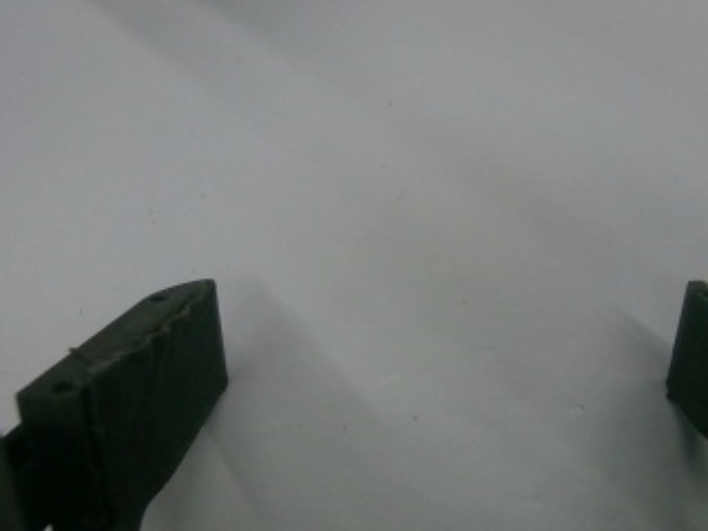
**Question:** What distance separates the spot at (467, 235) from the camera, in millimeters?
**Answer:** about 114 mm

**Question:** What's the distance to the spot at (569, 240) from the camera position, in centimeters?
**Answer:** about 11.1 cm

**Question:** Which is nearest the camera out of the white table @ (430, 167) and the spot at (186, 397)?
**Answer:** the spot at (186, 397)

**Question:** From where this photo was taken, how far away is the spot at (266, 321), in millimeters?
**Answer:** about 109 mm

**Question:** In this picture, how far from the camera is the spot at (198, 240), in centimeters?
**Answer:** about 12.0 cm

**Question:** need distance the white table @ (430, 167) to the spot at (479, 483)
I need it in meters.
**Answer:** about 0.076 m

